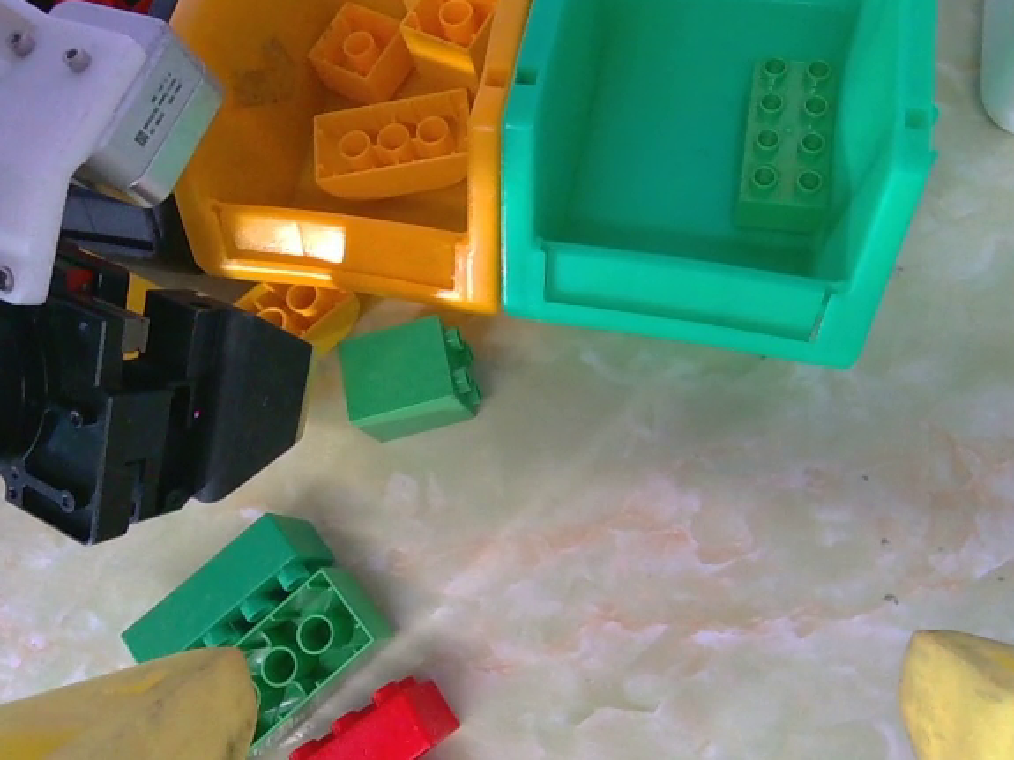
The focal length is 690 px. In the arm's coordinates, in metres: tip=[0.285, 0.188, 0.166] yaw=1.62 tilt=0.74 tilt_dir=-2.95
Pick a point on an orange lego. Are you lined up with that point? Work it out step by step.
Orange lego: at (390, 149)
Going straight down, the gripper lands at: (633, 635)
Offset right in the image: about -0.088 m
Offset up in the image: about 0.192 m
Image right, in the arm's axes = (cos(yaw), sin(yaw)) = (cos(1.62), sin(1.62)) = (-0.049, 0.999)
Image up, in the arm's axes = (-sin(yaw), cos(yaw)) = (-0.999, -0.049)
Move = offset right * image right + offset up * image up = -0.088 * (-0.049, 0.999) + 0.192 * (-0.999, -0.049) = (-0.187, -0.097) m
Target = tip + move = (0.285, 0.188) + (-0.187, -0.097) = (0.098, 0.091) m
Distance to move = sqrt((-0.187)^2 + (-0.097)^2) = 0.211 m
Lined up (within 0.02 m)? 0.211 >= 0.02, so no
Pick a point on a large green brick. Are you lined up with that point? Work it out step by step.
Large green brick: at (268, 561)
Going straight down, the gripper lands at: (633, 635)
Offset right in the image: about -0.119 m
Offset up in the image: about 0.026 m
Image right, in the arm's axes = (cos(yaw), sin(yaw)) = (cos(1.62), sin(1.62)) = (-0.049, 0.999)
Image up, in the arm's axes = (-sin(yaw), cos(yaw)) = (-0.999, -0.049)
Move = offset right * image right + offset up * image up = -0.119 * (-0.049, 0.999) + 0.026 * (-0.999, -0.049) = (-0.020, -0.120) m
Target = tip + move = (0.285, 0.188) + (-0.020, -0.120) = (0.265, 0.068) m
Distance to move = sqrt((-0.020)^2 + (-0.120)^2) = 0.122 m
Lined up (within 0.02 m)? 0.122 >= 0.02, so no
